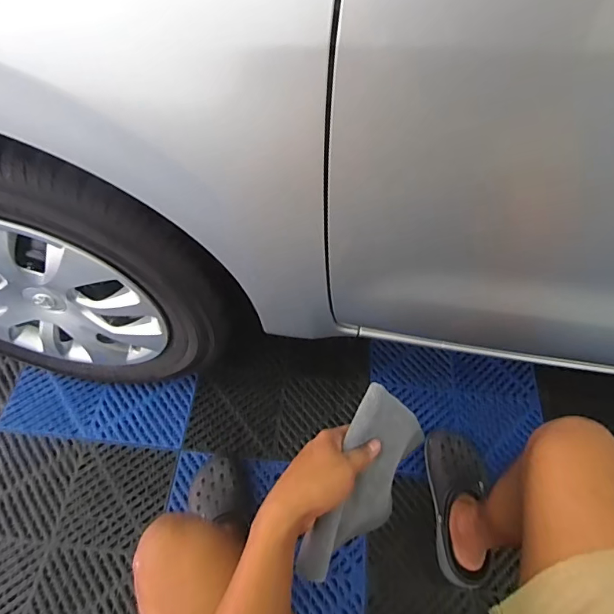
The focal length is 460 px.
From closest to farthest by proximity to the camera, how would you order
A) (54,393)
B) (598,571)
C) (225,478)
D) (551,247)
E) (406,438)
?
(598,571) → (406,438) → (551,247) → (225,478) → (54,393)

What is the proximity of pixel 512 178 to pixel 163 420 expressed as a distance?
84.2 centimetres

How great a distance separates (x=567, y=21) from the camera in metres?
0.60

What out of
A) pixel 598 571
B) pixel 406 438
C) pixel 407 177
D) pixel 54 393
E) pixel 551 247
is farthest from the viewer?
pixel 54 393

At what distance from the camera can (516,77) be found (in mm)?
673

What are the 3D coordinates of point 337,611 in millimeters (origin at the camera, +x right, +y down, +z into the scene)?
(57, 558, 835)

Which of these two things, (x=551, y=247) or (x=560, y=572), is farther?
(x=551, y=247)

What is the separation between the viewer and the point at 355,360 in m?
1.12

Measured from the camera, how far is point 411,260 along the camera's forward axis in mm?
858

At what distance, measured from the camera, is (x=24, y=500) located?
0.92 metres

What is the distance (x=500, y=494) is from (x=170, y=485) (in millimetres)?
634

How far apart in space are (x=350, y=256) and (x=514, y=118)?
0.36 meters

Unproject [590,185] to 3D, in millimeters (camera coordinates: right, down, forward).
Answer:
(400, -172, 644)

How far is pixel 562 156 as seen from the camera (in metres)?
0.66

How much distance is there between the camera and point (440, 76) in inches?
29.04

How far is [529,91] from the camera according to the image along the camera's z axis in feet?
2.19

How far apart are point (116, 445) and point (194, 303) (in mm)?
458

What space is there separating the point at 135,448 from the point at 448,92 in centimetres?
91.3

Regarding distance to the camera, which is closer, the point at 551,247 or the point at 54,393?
the point at 551,247

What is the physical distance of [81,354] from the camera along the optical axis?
3.189ft

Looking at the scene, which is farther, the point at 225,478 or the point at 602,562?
the point at 225,478

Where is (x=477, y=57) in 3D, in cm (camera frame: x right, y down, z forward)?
(26.1, -38.2, 69.8)

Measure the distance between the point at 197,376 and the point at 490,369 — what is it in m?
0.71
